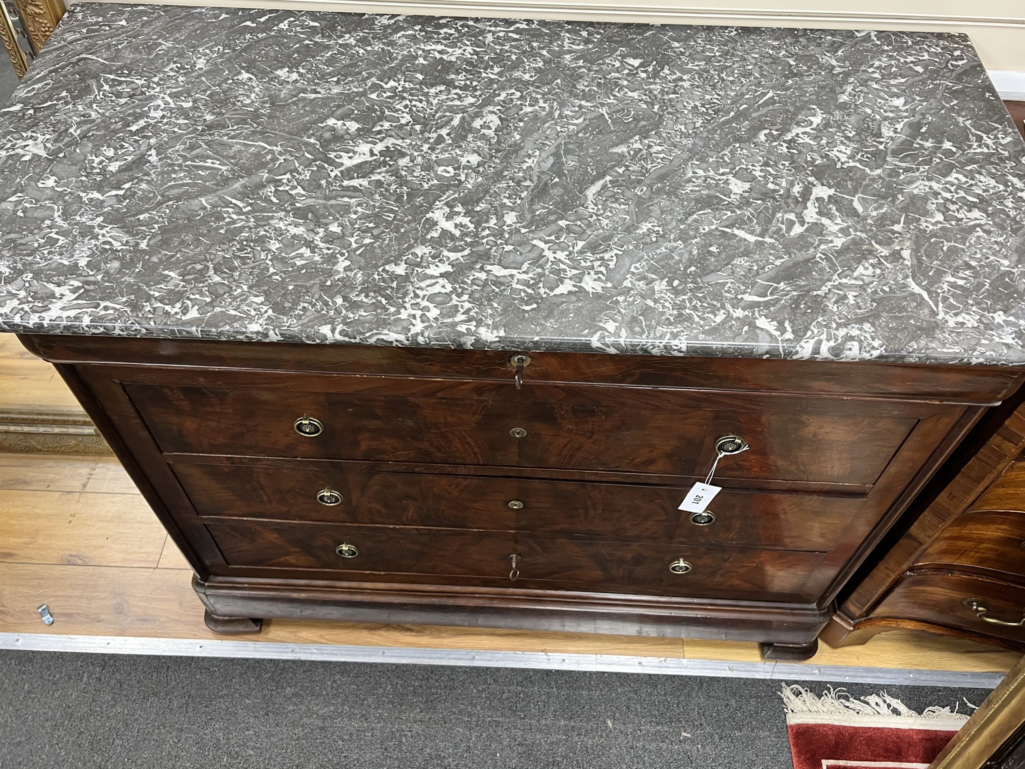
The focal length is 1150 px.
> How far off is the bottom drawer at (529,565) from whoever took this picture?
[A] 9.3 feet
[B] 6.4 feet
B
> camera to the middle drawer at (515,503) distance pls
[A] 5.9 feet
[B] 2.0 feet
[C] 3.4 feet
A
> Report the depth value at the spot at pixel (832,603).
[A] 9.9 feet
[B] 6.6 feet
B
> Which sits closer to the camera, the spot at pixel (670,530) or the spot at pixel (297,319), in this frame?
[A] the spot at pixel (670,530)
[B] the spot at pixel (297,319)
B
> What's the distance from my viewpoint to the spot at pixel (605,282)?
[A] 5.0 feet
[B] 8.5 feet
A
> What's the as-the-crow-flies distance from the middle drawer at (515,503) to the bottom drawer at (529,565)?
[A] 0.7 feet
[B] 1.4 feet
[C] 1.0 feet
A
